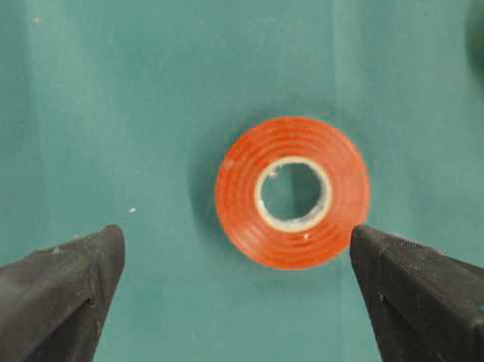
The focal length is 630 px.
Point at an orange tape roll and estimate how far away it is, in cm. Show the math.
Position in the image: (297, 243)
Edge pixels: (215, 192), (369, 192)
Span in the image = 369 - 215 = 154 px
True span ≈ 7.4 cm
Distance from the camera = focal length × true span / span in the image = 630 × 7.4 / 154 = 30.3 cm
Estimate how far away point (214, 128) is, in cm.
31.2
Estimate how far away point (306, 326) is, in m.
0.330
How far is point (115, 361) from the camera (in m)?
0.332
